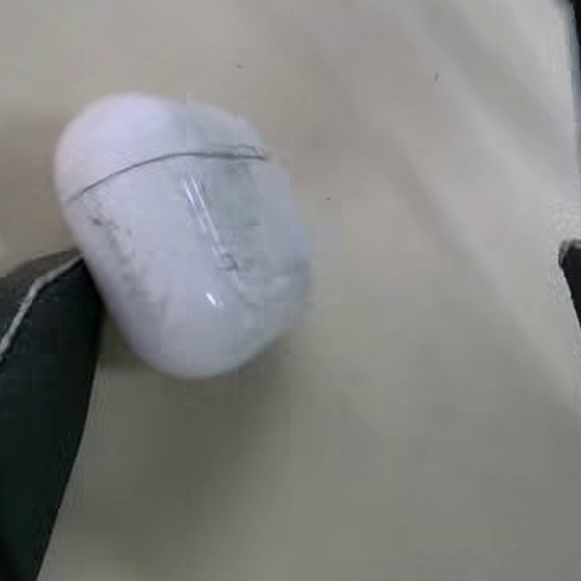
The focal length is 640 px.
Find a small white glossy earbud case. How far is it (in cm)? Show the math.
Position in the image: (187, 232)
Edges: (124, 95), (256, 354)
Span in pixels = √((256 - 124)² + (354 - 95)²) = 291 px
Actual span ≈ 4.2 cm
Depth = focal length · actual span / span in pixels = 640 · 4.2 / 291 = 9.2 cm
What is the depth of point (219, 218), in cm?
8.9
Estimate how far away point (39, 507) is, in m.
0.070
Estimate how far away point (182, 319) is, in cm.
8.3
